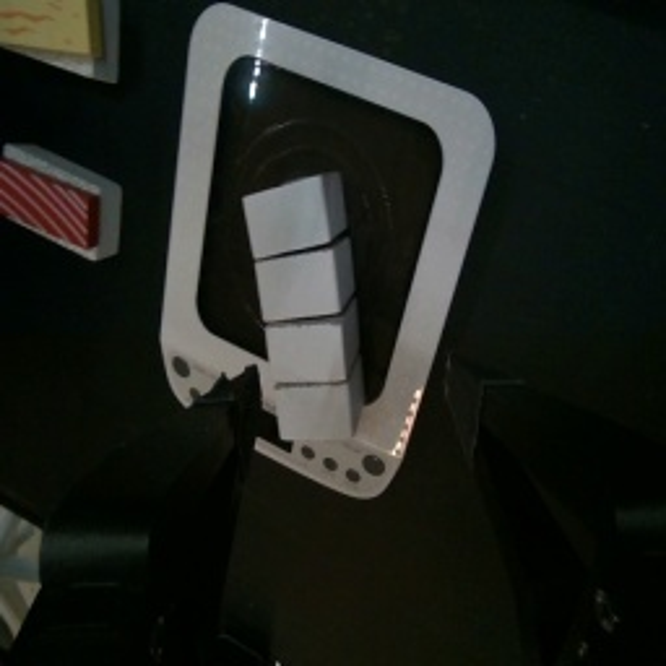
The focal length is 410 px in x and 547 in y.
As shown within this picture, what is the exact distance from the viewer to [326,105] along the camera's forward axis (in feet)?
0.64

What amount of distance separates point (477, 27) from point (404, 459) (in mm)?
179

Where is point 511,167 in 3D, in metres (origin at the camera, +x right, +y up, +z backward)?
(0.090, 0.063, -0.205)

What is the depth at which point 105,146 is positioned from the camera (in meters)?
0.25

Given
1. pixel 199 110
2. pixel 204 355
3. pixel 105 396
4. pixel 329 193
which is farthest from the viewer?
pixel 105 396

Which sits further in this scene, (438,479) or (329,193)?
(438,479)

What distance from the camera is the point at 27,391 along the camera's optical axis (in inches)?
12.67

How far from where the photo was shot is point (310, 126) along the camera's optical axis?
0.658ft

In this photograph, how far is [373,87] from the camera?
0.18m

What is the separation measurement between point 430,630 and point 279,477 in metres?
0.13

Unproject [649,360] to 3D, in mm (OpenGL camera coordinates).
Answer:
(162, -10, -207)

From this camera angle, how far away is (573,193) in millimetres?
200

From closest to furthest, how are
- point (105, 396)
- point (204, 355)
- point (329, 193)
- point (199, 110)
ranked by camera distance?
1. point (329, 193)
2. point (199, 110)
3. point (204, 355)
4. point (105, 396)

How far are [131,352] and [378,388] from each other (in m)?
0.17

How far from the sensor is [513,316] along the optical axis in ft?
0.72

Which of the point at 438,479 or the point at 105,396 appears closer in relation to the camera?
the point at 438,479

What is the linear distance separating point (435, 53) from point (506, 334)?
0.12m

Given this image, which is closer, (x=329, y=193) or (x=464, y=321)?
(x=329, y=193)

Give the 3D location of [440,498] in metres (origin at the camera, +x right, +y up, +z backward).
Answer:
(0.066, -0.075, -0.249)

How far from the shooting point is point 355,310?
0.21m

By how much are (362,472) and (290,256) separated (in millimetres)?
113

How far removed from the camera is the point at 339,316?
182mm

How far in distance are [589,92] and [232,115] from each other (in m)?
0.17
